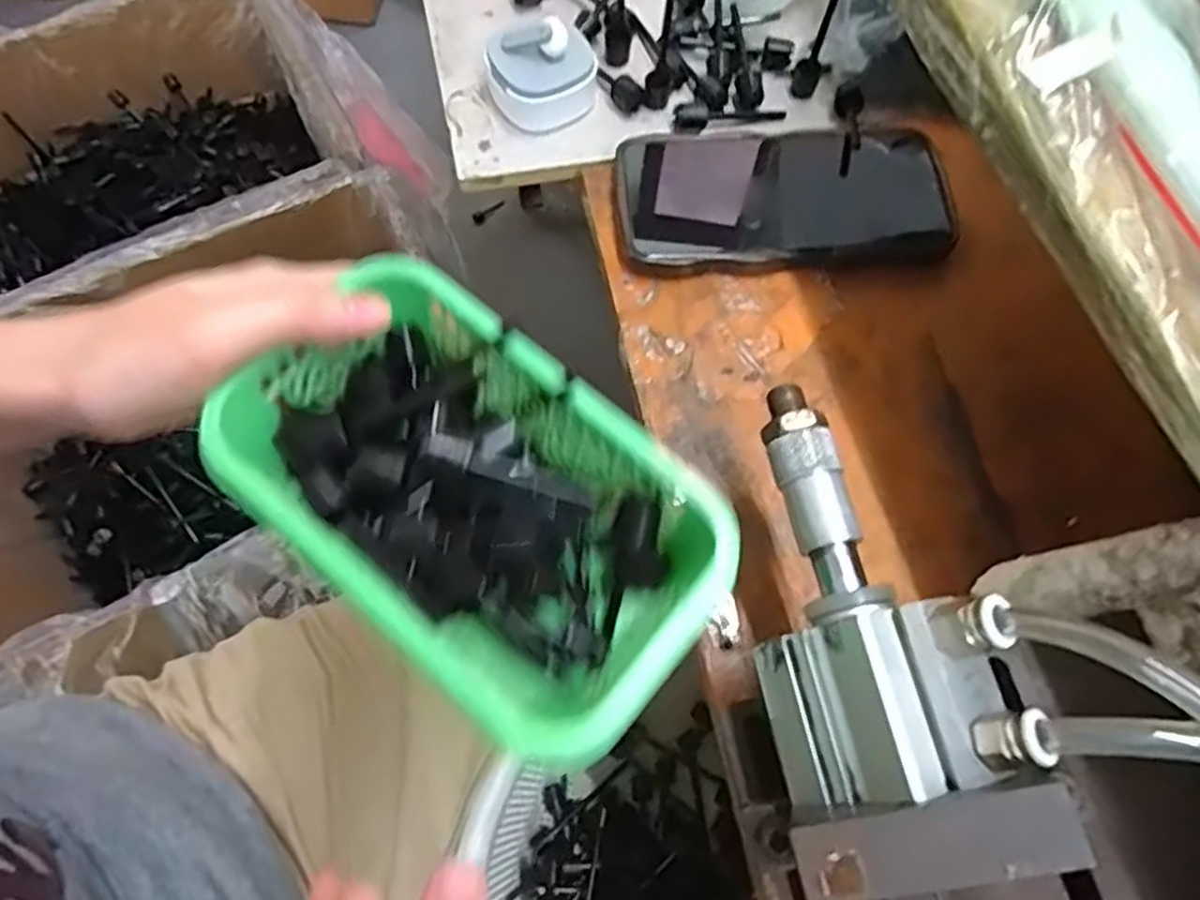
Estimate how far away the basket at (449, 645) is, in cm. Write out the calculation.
Edge pixels: (264, 354), (648, 704)
Physical size ≈ 17.3 cm
Size in the image = sqrt((648 - 264)^2 + (704 - 354)^2) = 520 px
Focal length ≈ 740 px
Depth = focal length * physical size / size in the image = 740 * 17.3 / 520 = 24.6 cm
